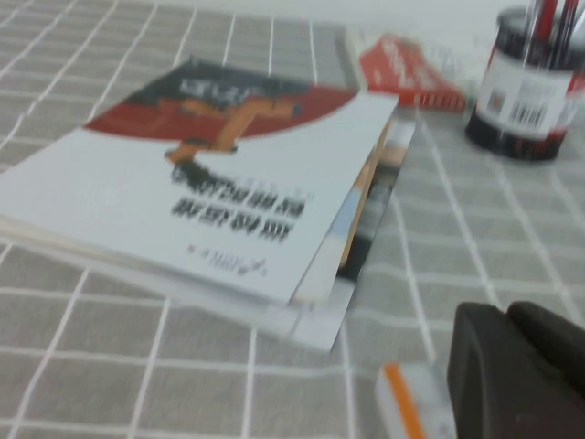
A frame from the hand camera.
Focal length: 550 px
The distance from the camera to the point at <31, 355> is 27.3 centimeters.
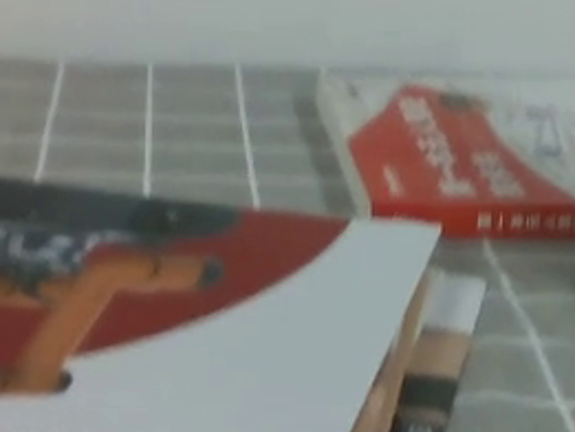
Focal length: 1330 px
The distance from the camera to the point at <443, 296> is 52.4 centimeters.
